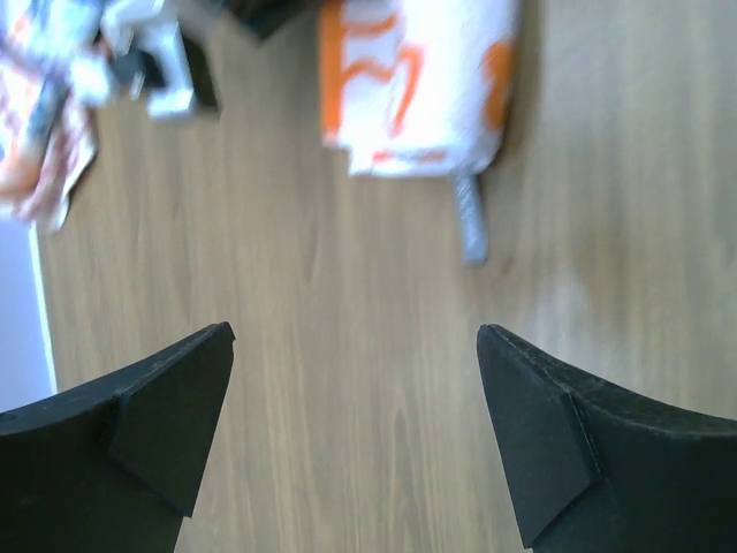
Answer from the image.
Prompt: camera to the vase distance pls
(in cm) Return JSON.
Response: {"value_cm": null}

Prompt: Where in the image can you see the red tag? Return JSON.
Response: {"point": null}

